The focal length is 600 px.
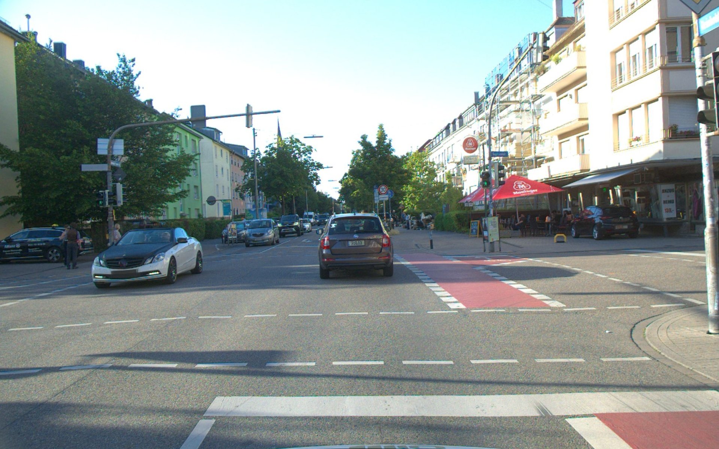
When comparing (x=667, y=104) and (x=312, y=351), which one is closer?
(x=312, y=351)

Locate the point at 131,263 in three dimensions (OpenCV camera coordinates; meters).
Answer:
(-5.48, 0.96, 14.16)

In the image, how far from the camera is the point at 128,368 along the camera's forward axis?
6033 millimetres

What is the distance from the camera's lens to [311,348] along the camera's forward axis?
680cm

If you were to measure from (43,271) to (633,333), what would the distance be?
71.5 feet

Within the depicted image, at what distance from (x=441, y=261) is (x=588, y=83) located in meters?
18.1

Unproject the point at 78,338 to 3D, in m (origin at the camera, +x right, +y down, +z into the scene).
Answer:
(-3.80, 1.49, 8.02)

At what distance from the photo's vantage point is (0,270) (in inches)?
932

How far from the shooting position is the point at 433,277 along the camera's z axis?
1360cm

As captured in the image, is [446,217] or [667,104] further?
[446,217]

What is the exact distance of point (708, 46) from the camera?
7.25 m

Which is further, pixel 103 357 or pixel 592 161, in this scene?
pixel 592 161

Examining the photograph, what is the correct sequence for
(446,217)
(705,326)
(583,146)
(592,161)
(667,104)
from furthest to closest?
(446,217) → (583,146) → (592,161) → (667,104) → (705,326)

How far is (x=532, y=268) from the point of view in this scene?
14.6 metres

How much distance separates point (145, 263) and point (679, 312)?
11131 mm

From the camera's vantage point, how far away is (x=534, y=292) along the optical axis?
10.8 m

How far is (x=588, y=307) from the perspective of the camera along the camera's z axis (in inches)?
363

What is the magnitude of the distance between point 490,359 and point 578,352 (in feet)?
3.26

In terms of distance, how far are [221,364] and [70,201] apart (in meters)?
28.1

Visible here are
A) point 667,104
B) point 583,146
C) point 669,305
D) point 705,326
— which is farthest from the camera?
point 583,146

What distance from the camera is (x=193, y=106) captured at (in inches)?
970

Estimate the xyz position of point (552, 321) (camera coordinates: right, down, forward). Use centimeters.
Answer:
(254, 130, 819)

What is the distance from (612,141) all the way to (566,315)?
73.8 ft
